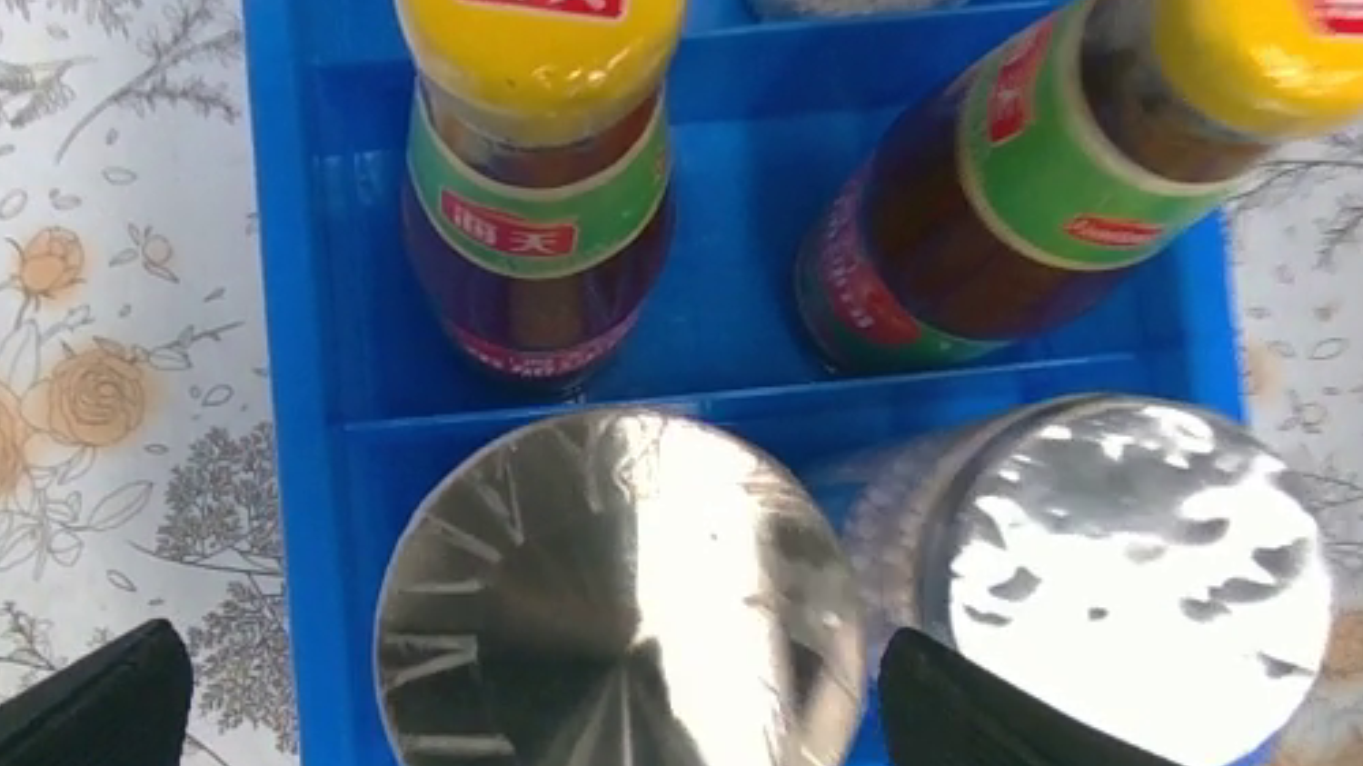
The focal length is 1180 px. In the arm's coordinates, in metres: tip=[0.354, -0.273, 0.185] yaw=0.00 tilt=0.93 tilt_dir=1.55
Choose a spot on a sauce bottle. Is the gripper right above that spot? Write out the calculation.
Sauce bottle: pixel (1285, 12)
Where the gripper would land: (538, 645)
Error right in the picture ≈ 0.082 m
Error up in the picture ≈ 0.072 m
Picture right, in the arm's axes = (cos(yaw), sin(yaw)) = (cos(0.00), sin(0.00)) = (1.000, 0.000)
Picture up, in the arm's axes = (-sin(yaw), cos(yaw)) = (0.000, 1.000)
Move = error right · picture right + error up · picture up = 0.082 · (1.000, 0.000) + 0.072 · (0.000, 1.000) = (0.082, 0.072) m
Target = tip + move = (0.354, -0.273) + (0.082, 0.072) = (0.436, -0.201) m
Length of the move = √(0.082² + 0.072²) = 0.109 m
Lined up (within 0.02 m)? 0.109 ≥ 0.02, so no
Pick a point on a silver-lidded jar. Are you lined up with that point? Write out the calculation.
Silver-lidded jar: pixel (620, 633)
Where the gripper would land: (538, 645)
Error right in the picture ≈ 0.012 m
Error up in the picture ≈ 0.002 m
Picture right, in the arm's axes = (cos(yaw), sin(yaw)) = (cos(0.00), sin(0.00)) = (1.000, 0.000)
Picture up, in the arm's axes = (-sin(yaw), cos(yaw)) = (0.000, 1.000)
Move = error right · picture right + error up · picture up = 0.012 · (1.000, 0.000) + 0.002 · (0.000, 1.000) = (0.012, 0.002) m
Target = tip + move = (0.354, -0.273) + (0.012, 0.002) = (0.366, -0.271) m
Length of the move = √(0.012² + 0.002²) = 0.012 m
Lined up (within 0.02 m)? 0.012 < 0.02, so yes
